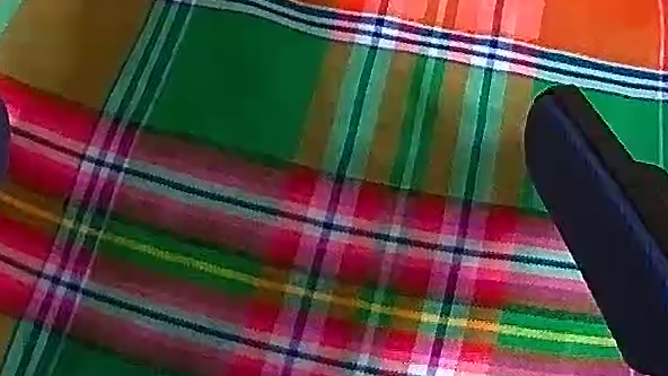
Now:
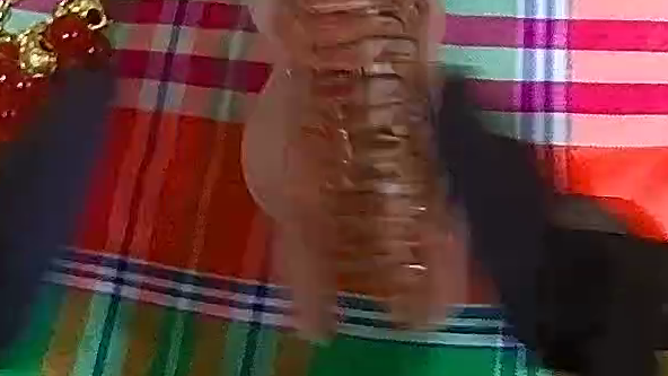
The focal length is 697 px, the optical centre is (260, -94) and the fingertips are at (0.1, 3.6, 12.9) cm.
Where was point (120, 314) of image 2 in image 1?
[378, 59]
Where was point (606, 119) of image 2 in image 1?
out of view
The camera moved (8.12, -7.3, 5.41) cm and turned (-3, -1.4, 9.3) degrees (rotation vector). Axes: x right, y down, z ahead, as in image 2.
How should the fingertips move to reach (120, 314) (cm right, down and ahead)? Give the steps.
In image 1: (378, 59)
Lens distortion: too large to triangulate
Estimated depth ≈ 15.0 cm
Right of the camera ≈ -3.5 cm
Down from the camera ≈ 10.2 cm
From the fingertips = (right, down, depth) − fingertips = (-3.5, 10.2, 15.0) − (0.1, 3.6, 12.9) = (-3.6, 6.6, 2.1) cm
Between the fingers? no
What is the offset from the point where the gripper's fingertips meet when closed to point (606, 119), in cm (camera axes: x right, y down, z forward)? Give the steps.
In image 1: out of view, so can't triangulate
Estimated depth ≈ 15.6 cm
Right of the camera ≈ 8.8 cm
Down from the camera ≈ 5.4 cm
From the fingertips = (right, down, depth) − fingertips = (8.8, 5.4, 15.6) − (0.1, 3.6, 12.9) = (8.7, 1.8, 2.7) cm
Between the fingers? no
